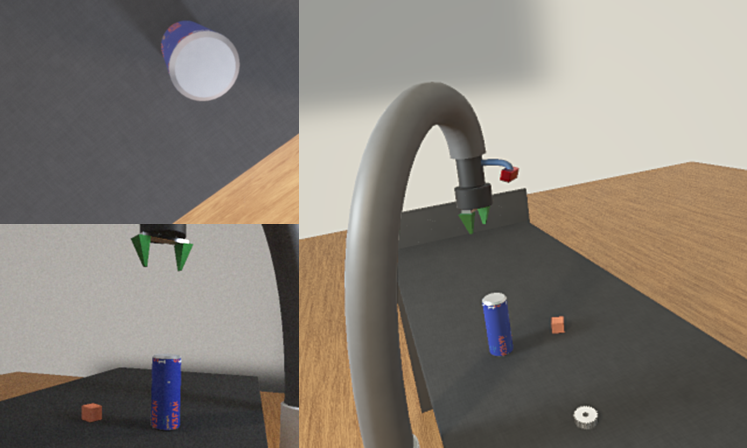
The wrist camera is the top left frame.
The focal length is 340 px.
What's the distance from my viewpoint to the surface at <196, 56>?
About 24.8 cm
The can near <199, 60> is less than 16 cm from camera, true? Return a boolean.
False
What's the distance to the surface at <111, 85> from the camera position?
About 39.1 cm
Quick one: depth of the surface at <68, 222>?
About 44.8 cm
